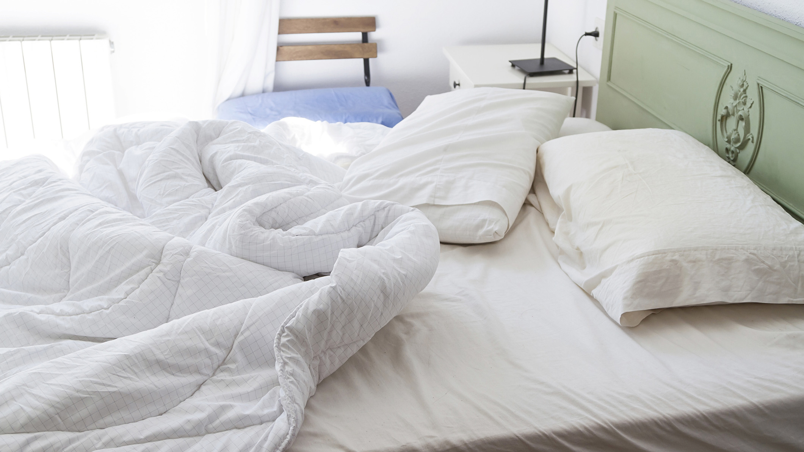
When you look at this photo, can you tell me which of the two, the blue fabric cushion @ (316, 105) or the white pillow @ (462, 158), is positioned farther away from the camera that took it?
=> the blue fabric cushion
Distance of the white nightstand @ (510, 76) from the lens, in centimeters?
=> about 260.9cm
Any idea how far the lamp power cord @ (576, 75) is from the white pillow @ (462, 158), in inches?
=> about 30.1in
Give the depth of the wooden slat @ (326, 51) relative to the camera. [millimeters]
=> about 3180mm
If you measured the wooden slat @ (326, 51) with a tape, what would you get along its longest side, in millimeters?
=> about 371mm
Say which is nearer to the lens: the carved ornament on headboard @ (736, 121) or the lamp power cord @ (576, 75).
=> the carved ornament on headboard
